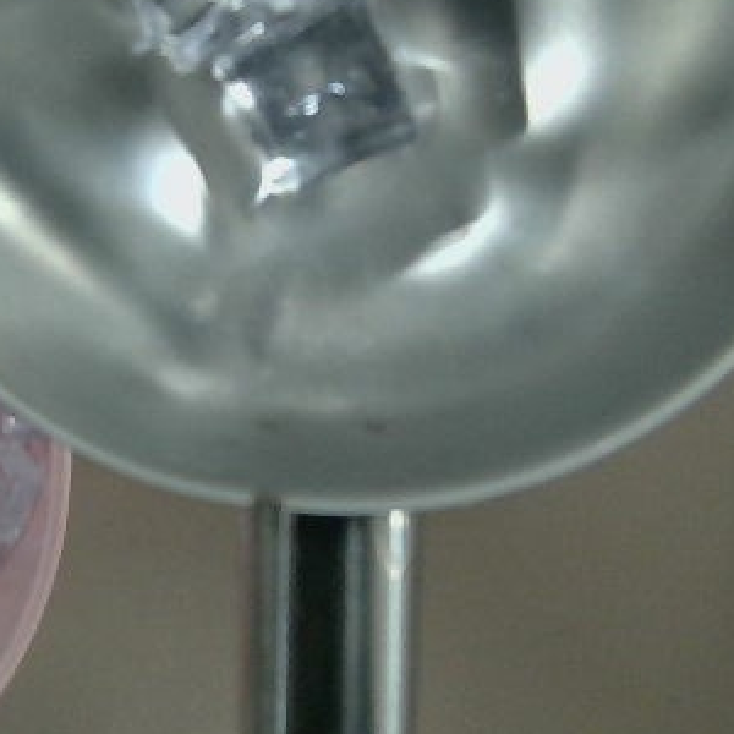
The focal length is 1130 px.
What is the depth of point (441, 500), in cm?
11.3
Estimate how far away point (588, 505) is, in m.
0.321
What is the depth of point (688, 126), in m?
0.134
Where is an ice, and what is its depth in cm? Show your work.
Pixel: (316, 96)
Edges: (245, 123), (391, 60)
Apparent size = √((391 − 245)² + (123 − 60)²) = 159 px
Real size ≈ 1.9 cm
Depth = focal length × real size ÷ apparent size = 1130 × 1.9 ÷ 159 = 13.5 cm
